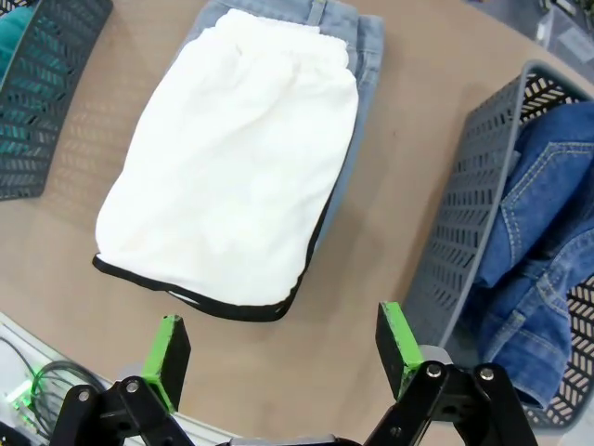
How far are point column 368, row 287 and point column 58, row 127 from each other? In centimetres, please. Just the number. 41.4
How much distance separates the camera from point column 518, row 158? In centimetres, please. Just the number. 21.8
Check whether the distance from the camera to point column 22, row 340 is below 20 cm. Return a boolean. False
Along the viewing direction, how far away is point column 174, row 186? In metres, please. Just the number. 0.283
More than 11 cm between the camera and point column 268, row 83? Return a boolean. True
